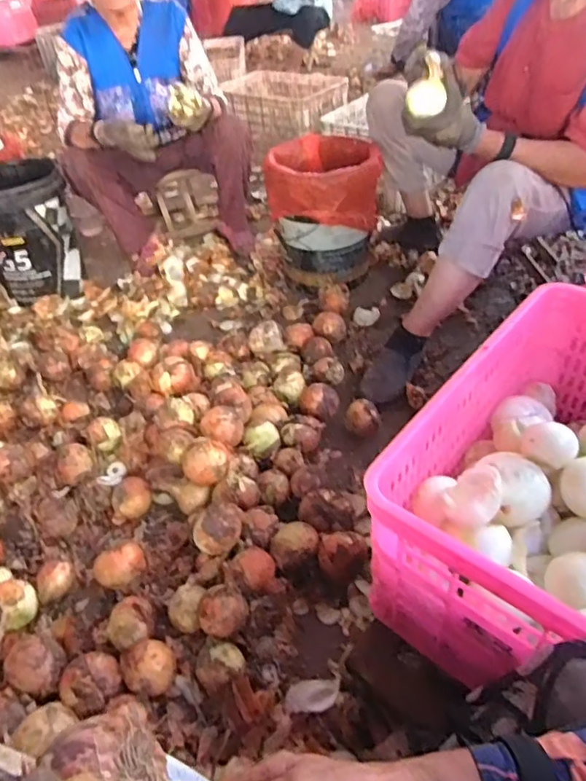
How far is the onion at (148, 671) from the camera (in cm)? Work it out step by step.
Opposite edges: (150, 638), (150, 697)
Physical span ≈ 8.9 cm
Apparent span = 697 − 638 = 59 px
Focal length ≈ 540 px
Depth = focal length × physical span / apparent span = 540 × 8.9 / 59 = 81.5 cm
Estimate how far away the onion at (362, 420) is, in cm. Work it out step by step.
Opposite edges: (362, 398), (362, 437)
Physical span ≈ 8.5 cm
Apparent span = 437 − 398 = 39 px
Depth = focal length × physical span / apparent span = 540 × 8.5 / 39 = 117.7 cm
